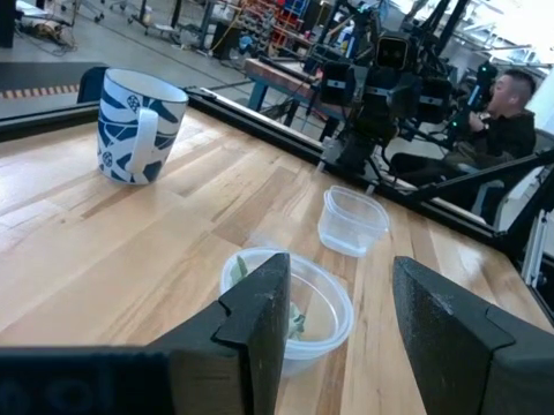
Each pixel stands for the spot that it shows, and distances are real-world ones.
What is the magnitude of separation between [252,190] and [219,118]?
0.322m

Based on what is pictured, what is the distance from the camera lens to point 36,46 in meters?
3.752

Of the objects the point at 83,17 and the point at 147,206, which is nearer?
the point at 147,206

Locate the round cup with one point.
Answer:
[328,302]

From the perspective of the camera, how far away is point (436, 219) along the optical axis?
2.474 feet

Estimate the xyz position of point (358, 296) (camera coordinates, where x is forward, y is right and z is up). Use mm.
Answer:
(402, 89, -98)

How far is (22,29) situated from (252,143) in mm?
4206

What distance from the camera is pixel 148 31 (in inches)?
216.46

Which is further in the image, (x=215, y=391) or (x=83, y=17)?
(x=83, y=17)

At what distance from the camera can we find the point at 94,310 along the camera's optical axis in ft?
0.915

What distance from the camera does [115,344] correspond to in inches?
10.28

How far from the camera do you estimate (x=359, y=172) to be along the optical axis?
749 millimetres

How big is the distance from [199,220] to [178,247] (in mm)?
58

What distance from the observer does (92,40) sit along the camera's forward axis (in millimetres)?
4550

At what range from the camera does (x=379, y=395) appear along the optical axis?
0.294 metres

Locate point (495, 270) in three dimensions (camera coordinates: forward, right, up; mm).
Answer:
(636, 394, -114)

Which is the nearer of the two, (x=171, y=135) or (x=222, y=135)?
(x=171, y=135)

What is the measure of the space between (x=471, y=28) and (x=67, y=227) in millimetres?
4303
